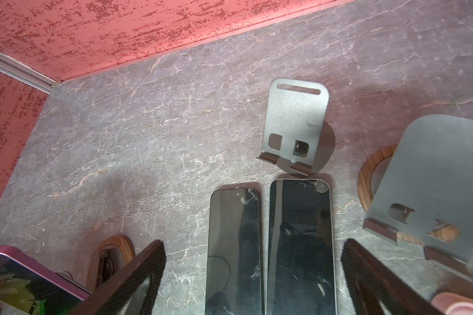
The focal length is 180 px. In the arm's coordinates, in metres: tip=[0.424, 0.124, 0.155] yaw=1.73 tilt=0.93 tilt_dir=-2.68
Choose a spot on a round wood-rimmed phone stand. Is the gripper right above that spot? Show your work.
Round wood-rimmed phone stand: at (447, 232)
Spot straight below the gripper: (291, 239)
Gap right in the picture ≈ 0.124 m
Gap up in the picture ≈ 0.007 m
Picture right, in the arm's axes = (cos(yaw), sin(yaw)) = (cos(1.73), sin(1.73)) = (-0.159, 0.987)
Picture up, in the arm's axes = (-sin(yaw), cos(yaw)) = (-0.987, -0.159)
Move = gap right × picture right + gap up × picture up = 0.124 × (-0.159, 0.987) + 0.007 × (-0.987, -0.159) = (-0.027, 0.121) m
Goal = tip + move = (0.424, 0.124) + (-0.027, 0.121) = (0.397, 0.245) m
Length of the move = √((-0.027)² + 0.121²) = 0.124 m
Lined up (within 0.02 m)? 0.124 ≥ 0.02, so no
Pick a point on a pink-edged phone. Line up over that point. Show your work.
Pink-edged phone: at (54, 293)
Spot straight below the gripper: (291, 239)
Gap right in the picture ≈ -0.256 m
Gap up in the picture ≈ -0.051 m
Picture right, in the arm's axes = (cos(yaw), sin(yaw)) = (cos(1.73), sin(1.73)) = (-0.159, 0.987)
Picture up, in the arm's axes = (-sin(yaw), cos(yaw)) = (-0.987, -0.159)
Move = gap right × picture right + gap up × picture up = -0.256 × (-0.159, 0.987) + (-0.051) × (-0.987, -0.159) = (0.091, -0.245) m
Goal = tip + move = (0.424, 0.124) + (0.091, -0.245) = (0.515, -0.121) m
Length of the move = √(0.091² + (-0.245)²) = 0.261 m
Lined up already (within 0.02 m)? 0.261 ≥ 0.02, so no
